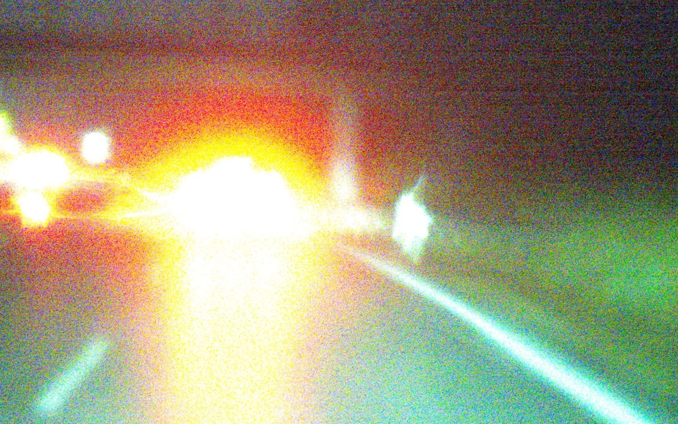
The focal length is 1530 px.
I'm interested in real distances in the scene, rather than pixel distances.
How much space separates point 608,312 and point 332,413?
29.3ft

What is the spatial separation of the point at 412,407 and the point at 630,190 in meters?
23.6

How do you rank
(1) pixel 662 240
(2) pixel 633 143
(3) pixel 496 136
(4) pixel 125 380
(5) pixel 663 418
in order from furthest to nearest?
(3) pixel 496 136 → (2) pixel 633 143 → (1) pixel 662 240 → (4) pixel 125 380 → (5) pixel 663 418

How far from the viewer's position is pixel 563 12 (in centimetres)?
3542

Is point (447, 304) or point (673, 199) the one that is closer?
point (447, 304)

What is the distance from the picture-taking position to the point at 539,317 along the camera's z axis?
55.4 feet

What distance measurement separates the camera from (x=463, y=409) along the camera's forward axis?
10.2 meters

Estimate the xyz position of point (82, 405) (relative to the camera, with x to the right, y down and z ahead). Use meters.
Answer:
(-1.76, 1.32, 10.44)

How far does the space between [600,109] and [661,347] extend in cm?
2152

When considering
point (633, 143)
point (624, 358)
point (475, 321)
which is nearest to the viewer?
point (624, 358)

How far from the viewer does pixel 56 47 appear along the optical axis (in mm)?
47760

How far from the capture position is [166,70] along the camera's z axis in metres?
51.3

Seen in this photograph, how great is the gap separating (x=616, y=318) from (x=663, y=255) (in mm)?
4466

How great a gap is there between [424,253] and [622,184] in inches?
218

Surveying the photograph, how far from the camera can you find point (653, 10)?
32.9 metres

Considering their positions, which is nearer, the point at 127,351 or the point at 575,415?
the point at 575,415

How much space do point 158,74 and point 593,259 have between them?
28.8m

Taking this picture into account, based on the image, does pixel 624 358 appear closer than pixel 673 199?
Yes

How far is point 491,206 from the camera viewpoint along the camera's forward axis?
46.8 meters

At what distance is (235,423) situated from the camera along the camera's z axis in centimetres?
976

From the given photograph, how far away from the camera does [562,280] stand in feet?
80.2

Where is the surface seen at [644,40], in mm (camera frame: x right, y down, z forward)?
(6542, -3638, 32918)

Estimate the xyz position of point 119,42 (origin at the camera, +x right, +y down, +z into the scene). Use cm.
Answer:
(-707, -544, 4916)
